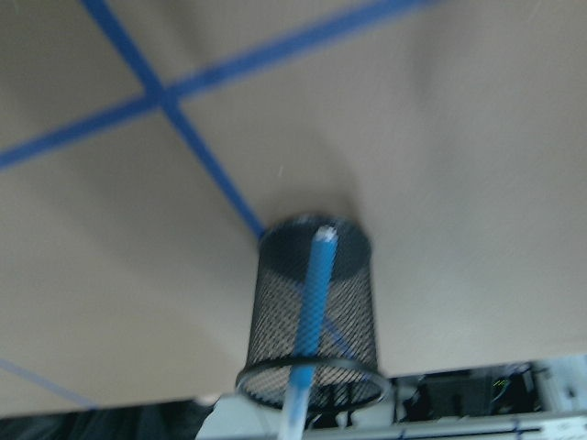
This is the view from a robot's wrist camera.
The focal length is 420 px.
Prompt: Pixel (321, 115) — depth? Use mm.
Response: 216 mm

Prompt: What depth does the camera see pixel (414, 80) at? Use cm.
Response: 20.1 cm

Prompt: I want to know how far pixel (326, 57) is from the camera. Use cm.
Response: 19.3 cm

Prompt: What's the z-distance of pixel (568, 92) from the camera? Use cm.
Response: 20.6 cm

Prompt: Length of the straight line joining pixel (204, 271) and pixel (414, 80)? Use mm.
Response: 204 mm

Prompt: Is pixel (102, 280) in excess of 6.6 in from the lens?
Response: Yes

